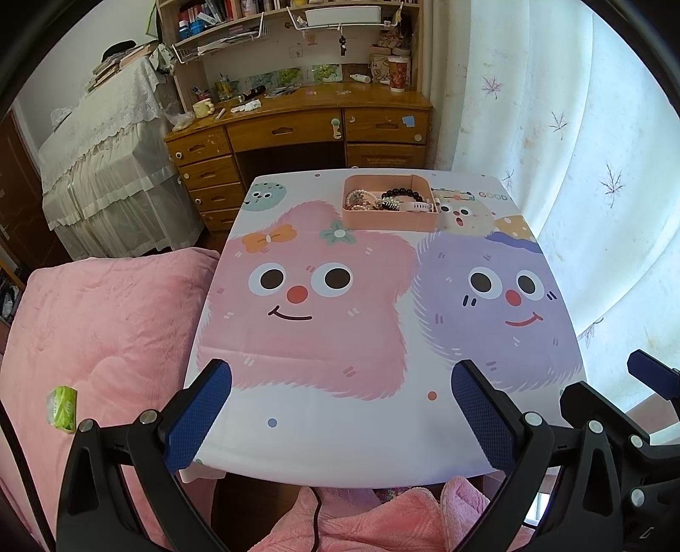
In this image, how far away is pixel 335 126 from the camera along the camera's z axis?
88.3cm

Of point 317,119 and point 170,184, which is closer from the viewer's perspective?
point 317,119

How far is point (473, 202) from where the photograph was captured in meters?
0.52

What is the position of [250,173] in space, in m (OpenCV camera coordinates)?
(-0.436, -0.566, 1.154)

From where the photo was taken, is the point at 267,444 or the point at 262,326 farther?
the point at 262,326

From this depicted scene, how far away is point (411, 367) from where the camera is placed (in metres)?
0.34

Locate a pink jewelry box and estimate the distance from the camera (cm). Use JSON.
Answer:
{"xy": [388, 221], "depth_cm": 46.4}

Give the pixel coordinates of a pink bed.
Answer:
(97,323)

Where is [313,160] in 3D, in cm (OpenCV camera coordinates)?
(-13.3, -68.2, 127.8)

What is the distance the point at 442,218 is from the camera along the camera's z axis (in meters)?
0.49

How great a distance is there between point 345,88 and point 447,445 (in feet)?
4.30

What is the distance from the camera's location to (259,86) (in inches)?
40.65

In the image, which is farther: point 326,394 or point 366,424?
point 326,394

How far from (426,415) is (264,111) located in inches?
42.60

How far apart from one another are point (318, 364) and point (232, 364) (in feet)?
0.43

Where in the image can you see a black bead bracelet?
(404,192)

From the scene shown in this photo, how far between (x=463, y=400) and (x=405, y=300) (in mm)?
304

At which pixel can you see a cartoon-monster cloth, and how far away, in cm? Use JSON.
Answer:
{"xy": [381, 434], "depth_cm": 29.0}

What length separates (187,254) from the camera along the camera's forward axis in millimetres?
682

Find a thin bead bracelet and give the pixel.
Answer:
(453, 196)

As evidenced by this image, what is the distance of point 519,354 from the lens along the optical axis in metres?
0.32

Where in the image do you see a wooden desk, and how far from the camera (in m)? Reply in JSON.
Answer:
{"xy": [298, 123], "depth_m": 0.876}

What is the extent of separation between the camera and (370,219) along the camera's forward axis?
465mm
